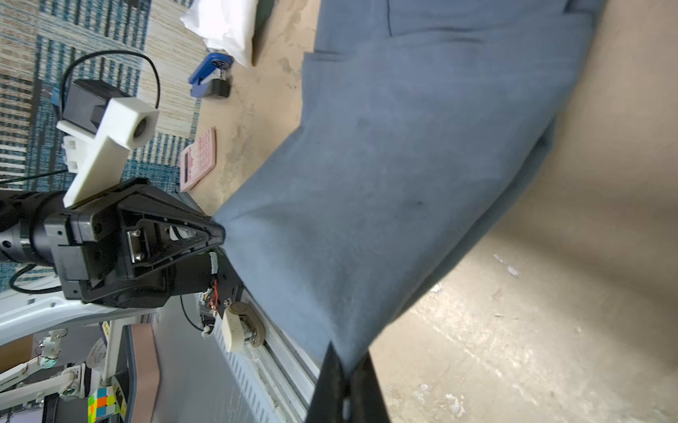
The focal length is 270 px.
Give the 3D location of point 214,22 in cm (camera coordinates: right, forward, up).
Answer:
(-19.2, 41.5, 27.5)

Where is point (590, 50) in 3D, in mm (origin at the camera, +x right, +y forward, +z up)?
(126, 129, 75)

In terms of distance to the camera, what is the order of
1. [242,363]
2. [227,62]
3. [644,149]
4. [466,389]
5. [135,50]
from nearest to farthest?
[644,149], [466,389], [242,363], [227,62], [135,50]

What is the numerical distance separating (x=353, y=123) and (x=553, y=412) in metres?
0.204

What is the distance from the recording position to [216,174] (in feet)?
1.617

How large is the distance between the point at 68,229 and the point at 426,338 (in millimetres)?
260

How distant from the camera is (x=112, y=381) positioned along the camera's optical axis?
0.678m

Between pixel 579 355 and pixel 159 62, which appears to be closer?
pixel 579 355

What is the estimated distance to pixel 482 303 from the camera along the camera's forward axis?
6.59 inches

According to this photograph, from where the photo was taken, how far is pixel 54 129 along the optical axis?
0.515 metres

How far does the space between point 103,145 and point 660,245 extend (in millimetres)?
333

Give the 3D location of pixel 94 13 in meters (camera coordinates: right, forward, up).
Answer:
(-0.444, 0.491, 0.339)

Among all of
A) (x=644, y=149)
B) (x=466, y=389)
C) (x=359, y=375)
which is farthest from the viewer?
(x=466, y=389)

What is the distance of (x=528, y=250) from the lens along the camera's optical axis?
151 millimetres

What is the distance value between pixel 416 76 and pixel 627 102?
10.5 centimetres

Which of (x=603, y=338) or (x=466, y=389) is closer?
(x=603, y=338)

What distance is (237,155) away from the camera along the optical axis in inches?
17.05

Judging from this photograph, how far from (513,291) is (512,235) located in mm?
30

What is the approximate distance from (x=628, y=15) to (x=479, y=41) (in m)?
0.063

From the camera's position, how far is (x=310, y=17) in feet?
1.006

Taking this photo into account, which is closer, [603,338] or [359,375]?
[359,375]

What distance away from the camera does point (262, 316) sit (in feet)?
1.166

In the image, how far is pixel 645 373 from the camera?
11.9 cm
